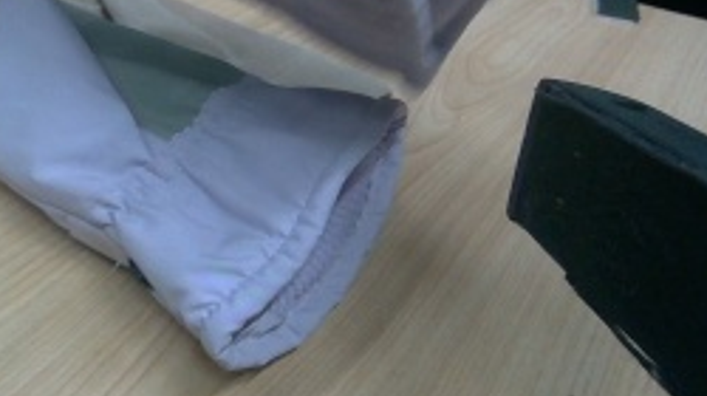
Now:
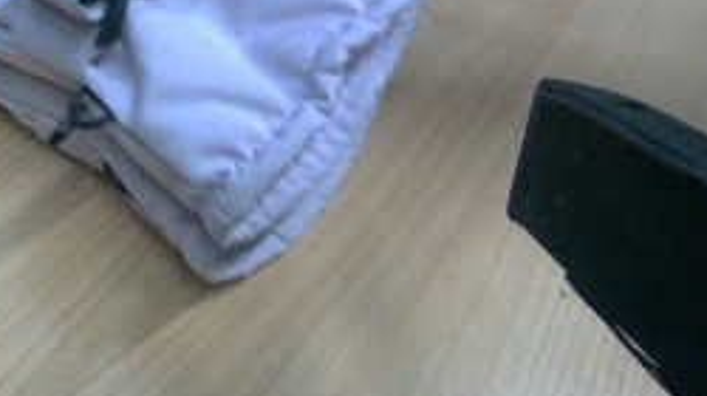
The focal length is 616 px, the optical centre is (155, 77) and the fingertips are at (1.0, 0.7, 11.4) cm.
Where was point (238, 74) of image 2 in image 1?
[241, 196]
